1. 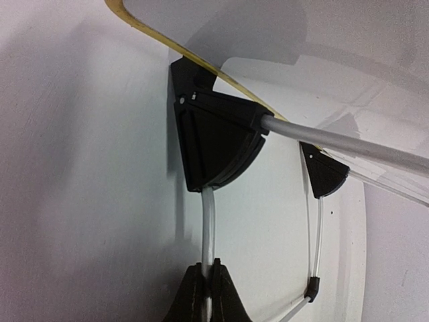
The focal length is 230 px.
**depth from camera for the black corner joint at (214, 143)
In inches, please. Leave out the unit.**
3.4

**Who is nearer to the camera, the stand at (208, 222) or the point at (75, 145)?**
point at (75, 145)

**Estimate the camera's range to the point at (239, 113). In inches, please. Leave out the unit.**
3.1

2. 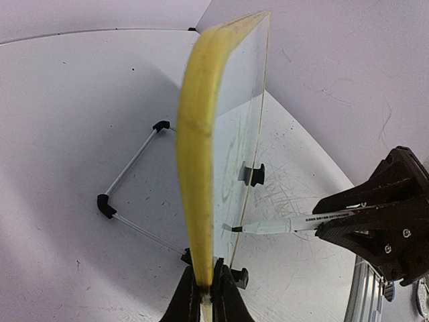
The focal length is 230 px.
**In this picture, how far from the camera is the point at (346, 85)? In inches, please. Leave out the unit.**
20.0

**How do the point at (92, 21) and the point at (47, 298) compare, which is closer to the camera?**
point at (47, 298)

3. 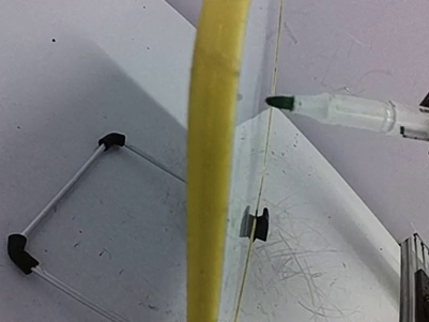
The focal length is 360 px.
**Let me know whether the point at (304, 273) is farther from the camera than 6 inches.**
yes

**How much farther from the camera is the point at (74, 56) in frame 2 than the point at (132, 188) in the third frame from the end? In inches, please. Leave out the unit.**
9.1

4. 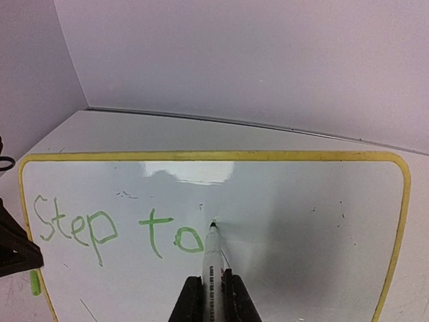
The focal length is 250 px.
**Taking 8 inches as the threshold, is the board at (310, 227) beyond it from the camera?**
no

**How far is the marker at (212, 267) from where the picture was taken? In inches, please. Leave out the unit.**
3.8

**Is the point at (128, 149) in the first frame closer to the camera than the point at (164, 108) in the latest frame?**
yes

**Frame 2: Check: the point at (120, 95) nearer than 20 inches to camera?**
yes

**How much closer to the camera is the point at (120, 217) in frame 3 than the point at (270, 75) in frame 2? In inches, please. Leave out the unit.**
14.1

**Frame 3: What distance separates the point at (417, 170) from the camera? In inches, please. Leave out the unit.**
23.4

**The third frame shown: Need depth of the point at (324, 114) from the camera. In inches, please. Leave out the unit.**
3.8

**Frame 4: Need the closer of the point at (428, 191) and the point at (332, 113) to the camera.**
point at (428, 191)

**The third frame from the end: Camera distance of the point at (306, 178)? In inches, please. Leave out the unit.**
17.0

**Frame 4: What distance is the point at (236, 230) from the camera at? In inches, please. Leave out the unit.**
5.7

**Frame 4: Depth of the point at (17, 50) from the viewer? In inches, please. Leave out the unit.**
19.6

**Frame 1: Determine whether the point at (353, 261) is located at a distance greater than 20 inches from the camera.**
no

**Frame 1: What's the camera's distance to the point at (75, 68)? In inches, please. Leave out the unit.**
3.0

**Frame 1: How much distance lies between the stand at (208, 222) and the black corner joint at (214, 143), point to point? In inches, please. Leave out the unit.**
1.3

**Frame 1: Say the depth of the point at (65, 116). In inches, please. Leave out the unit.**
2.8

